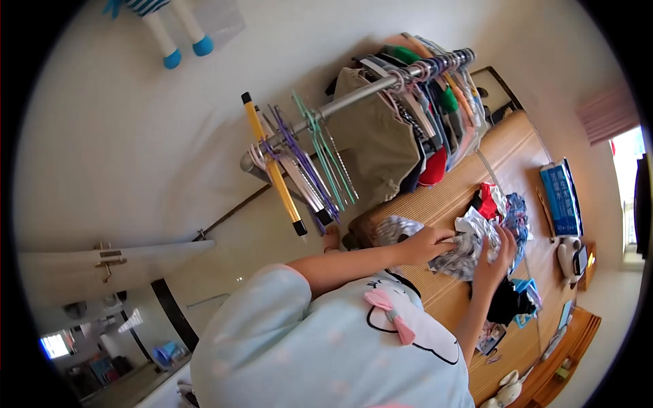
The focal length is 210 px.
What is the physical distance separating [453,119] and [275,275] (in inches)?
24.46

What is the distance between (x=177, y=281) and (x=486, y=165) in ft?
7.69

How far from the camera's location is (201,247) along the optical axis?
1.17 m

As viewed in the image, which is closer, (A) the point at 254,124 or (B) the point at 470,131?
(A) the point at 254,124

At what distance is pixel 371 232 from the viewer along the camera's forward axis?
85.9 centimetres

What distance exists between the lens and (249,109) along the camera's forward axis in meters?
0.45

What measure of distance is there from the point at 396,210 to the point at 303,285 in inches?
26.81

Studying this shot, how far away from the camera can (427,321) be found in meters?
0.24

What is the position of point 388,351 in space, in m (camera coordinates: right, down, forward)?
(0.061, 0.157, 0.181)

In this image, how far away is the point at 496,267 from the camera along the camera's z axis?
0.28 metres

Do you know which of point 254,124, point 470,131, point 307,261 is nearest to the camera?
point 307,261

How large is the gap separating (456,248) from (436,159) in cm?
34.4

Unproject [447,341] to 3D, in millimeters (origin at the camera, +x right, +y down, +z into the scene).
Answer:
(165, 193, 218)

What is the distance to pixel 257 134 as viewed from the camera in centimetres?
47.0

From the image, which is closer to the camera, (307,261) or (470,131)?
(307,261)

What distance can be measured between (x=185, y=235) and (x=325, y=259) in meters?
1.24

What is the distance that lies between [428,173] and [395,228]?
21.8 cm

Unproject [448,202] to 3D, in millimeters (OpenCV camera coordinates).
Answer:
(526, -17, 846)

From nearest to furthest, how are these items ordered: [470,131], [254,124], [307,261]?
[307,261], [254,124], [470,131]

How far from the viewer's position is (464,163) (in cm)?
88.2

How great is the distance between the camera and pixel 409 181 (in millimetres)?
673

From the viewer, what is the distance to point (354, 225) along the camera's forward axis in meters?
0.95
